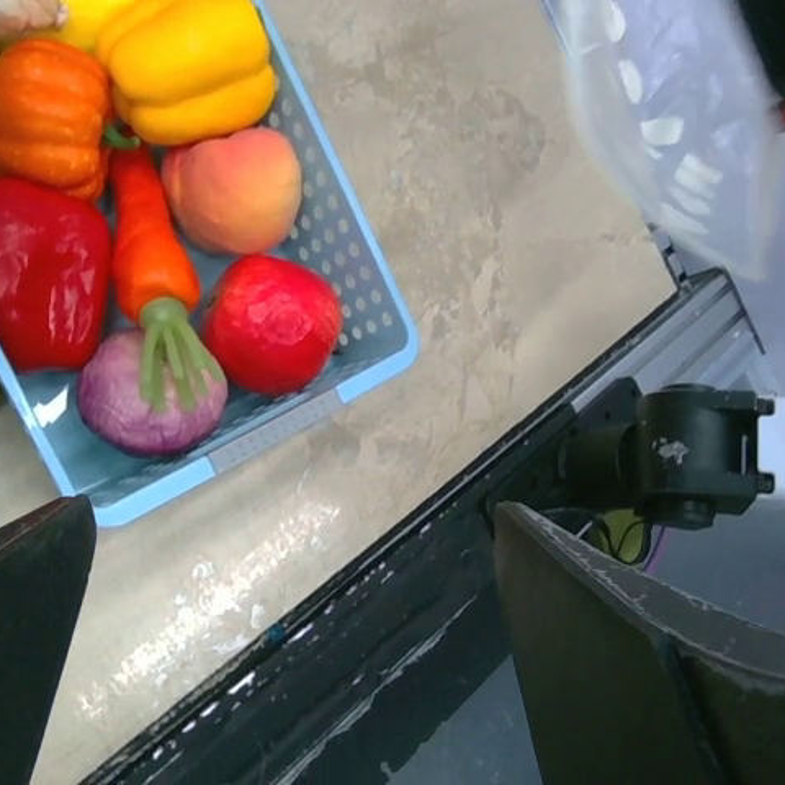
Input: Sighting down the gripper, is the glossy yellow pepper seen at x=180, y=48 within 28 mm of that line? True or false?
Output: false
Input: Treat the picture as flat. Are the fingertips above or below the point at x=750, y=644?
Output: above
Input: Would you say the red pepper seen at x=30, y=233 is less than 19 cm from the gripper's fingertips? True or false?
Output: false
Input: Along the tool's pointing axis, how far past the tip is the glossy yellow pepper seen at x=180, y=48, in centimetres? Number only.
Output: 27.6
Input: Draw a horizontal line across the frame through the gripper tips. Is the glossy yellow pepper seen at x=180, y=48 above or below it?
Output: above
